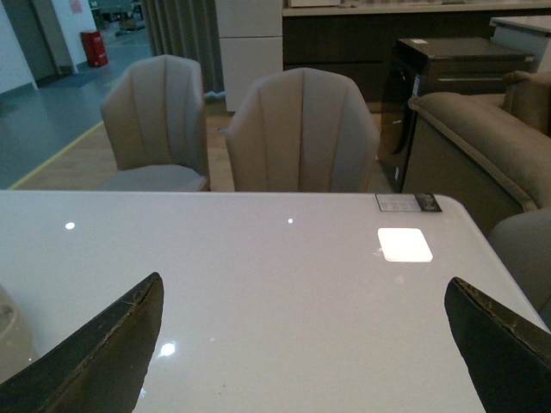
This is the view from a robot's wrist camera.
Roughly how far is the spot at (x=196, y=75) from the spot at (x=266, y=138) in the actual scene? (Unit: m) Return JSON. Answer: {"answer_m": 0.428}
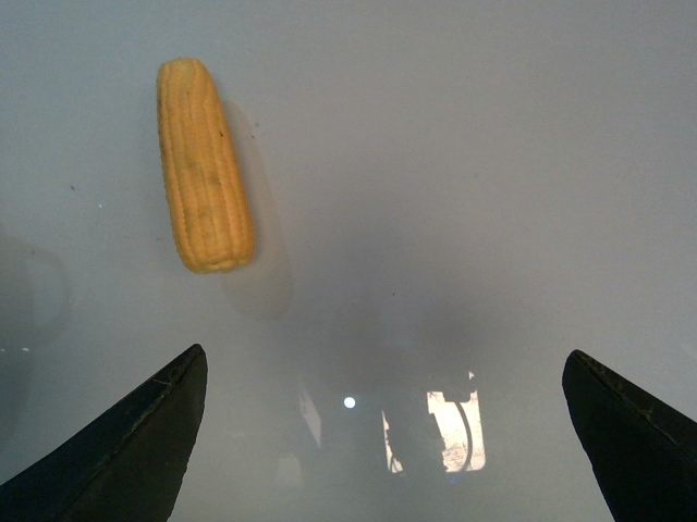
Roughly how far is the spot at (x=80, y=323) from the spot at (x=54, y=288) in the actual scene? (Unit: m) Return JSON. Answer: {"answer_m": 0.034}
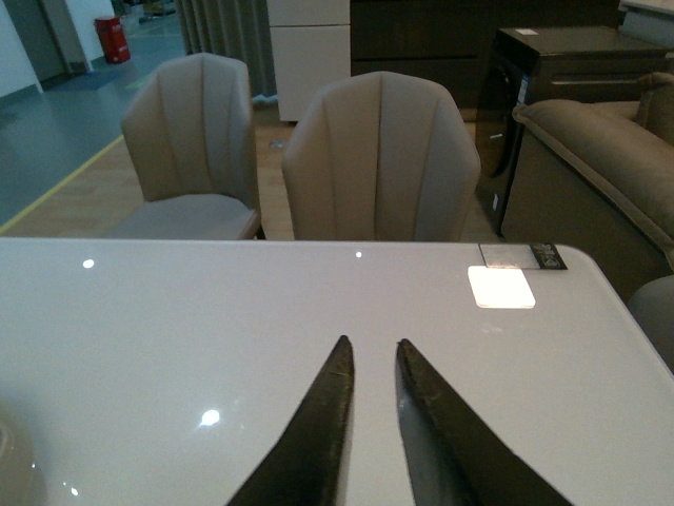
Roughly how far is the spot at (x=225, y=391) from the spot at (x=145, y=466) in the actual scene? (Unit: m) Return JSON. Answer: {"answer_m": 0.114}
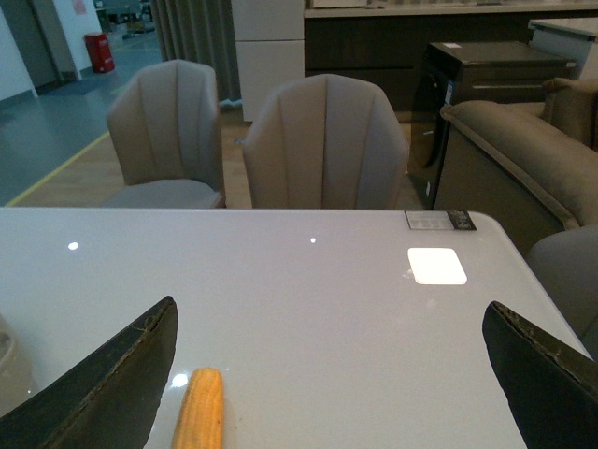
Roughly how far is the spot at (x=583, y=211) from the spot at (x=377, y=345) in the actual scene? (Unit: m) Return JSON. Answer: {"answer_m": 0.723}
